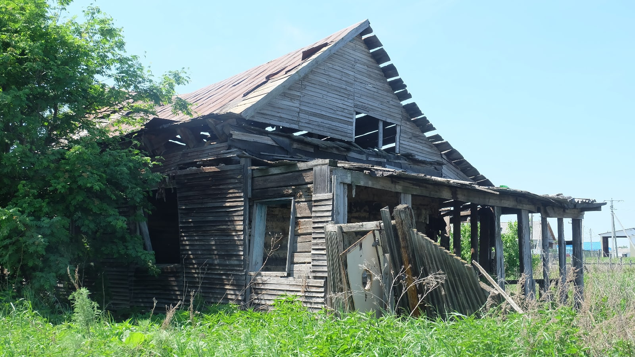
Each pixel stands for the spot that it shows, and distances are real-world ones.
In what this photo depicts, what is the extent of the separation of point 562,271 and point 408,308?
255 inches

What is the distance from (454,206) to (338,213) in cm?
642

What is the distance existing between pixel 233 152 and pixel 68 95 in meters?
2.82

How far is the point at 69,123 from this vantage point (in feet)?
27.9

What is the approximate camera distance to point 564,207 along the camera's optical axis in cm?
1211

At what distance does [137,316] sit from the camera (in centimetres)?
846

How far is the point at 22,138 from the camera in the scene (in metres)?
8.11

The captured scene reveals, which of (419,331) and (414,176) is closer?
(419,331)

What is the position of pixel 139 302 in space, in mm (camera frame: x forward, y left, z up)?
(10227, 3556, -2472)

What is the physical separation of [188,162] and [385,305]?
18.3 feet

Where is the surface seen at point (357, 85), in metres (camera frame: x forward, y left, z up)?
(12.00, -0.94, 2.19)

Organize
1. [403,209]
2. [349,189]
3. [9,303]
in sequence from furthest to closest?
[349,189], [9,303], [403,209]

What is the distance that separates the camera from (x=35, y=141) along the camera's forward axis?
8125mm

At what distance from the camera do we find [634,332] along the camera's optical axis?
181 inches

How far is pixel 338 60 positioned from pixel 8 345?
28.2ft

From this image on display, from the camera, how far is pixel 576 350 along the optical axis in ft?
14.3

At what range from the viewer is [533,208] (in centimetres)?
1140

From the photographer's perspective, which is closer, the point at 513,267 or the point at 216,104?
the point at 216,104

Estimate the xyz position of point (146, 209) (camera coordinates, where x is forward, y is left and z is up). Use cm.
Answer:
(934, 312, -56)

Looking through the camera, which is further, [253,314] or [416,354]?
[253,314]

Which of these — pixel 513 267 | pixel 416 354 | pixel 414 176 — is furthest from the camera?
pixel 513 267

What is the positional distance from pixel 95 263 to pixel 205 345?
546cm

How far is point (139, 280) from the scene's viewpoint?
10.3 metres
